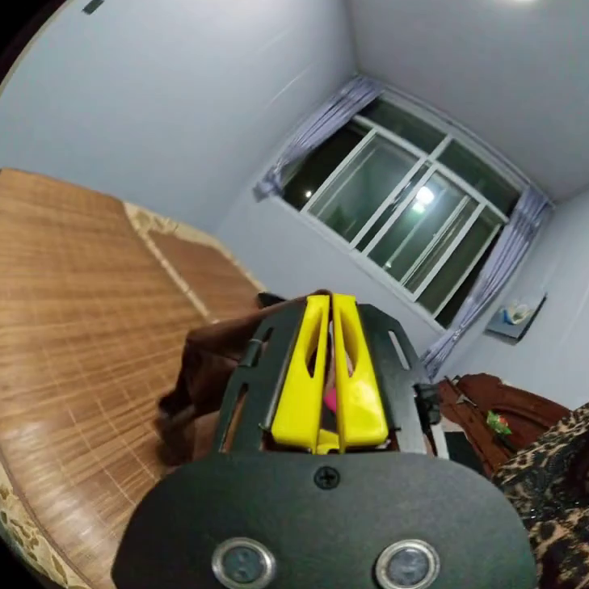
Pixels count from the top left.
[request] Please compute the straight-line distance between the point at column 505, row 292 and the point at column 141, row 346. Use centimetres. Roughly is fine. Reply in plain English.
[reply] The real-world distance between the point at column 505, row 292 and the point at column 141, row 346 is approximately 286 centimeters.
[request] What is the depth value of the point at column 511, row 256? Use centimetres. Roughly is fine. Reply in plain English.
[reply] The z-distance from the camera to the point at column 511, row 256 is 164 centimeters.
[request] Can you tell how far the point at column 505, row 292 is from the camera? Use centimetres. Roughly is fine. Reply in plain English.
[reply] From where the picture was taken, the point at column 505, row 292 is about 171 centimeters away.
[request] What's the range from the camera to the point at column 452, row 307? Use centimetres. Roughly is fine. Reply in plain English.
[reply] The depth of the point at column 452, row 307 is 208 centimeters.
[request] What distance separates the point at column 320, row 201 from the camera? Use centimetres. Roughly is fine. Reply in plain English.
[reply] Measured from the camera, the point at column 320, row 201 is 257 centimeters away.
